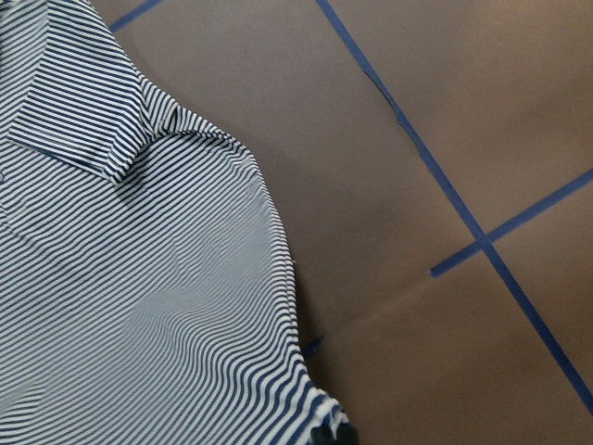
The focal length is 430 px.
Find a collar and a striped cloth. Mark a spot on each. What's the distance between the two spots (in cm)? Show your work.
Collar: at (89, 113), depth ≈ 45.3 cm
Striped cloth: at (149, 320), depth ≈ 40.0 cm
Gap across the image ≈ 22.2 cm
Depth gap = 45.3 - 40.0 = 5.3 cm
Straight-line distance = sqrt(gap across the image^2 + depth gap^2) = sqrt(22.2^2 + 5.3^2) = 22.8 cm
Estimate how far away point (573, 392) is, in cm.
38.4
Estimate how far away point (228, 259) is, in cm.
40.0
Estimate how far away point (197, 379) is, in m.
0.327
